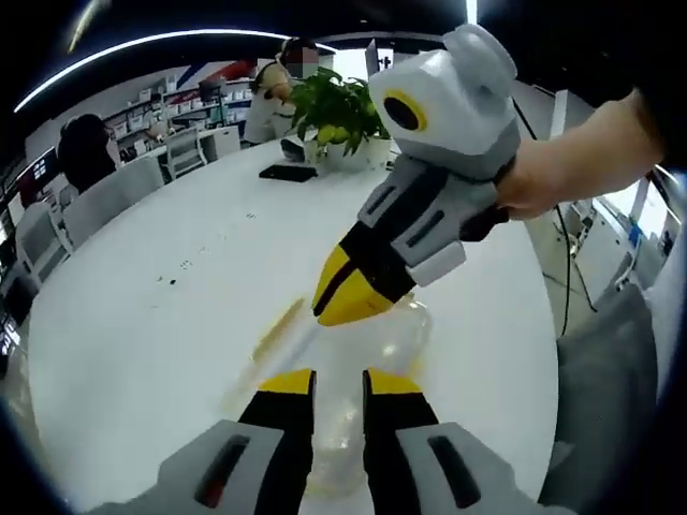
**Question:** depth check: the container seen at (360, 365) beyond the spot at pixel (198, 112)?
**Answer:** no

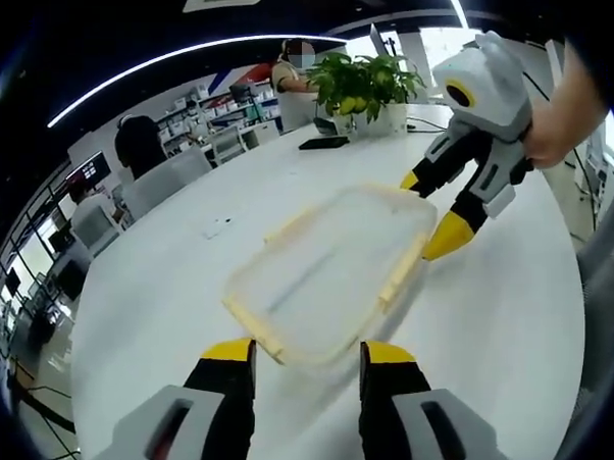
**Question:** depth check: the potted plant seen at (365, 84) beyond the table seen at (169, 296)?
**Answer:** yes

